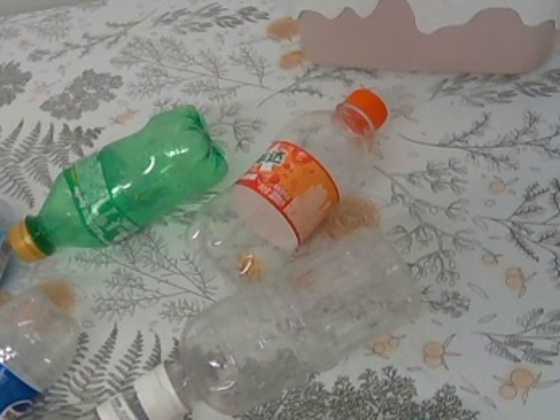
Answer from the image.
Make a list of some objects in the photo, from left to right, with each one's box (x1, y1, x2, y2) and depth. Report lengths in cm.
green plastic bottle: [8, 106, 227, 261]; 41.7 cm
clear plastic bottle: [188, 89, 388, 282]; 42.5 cm

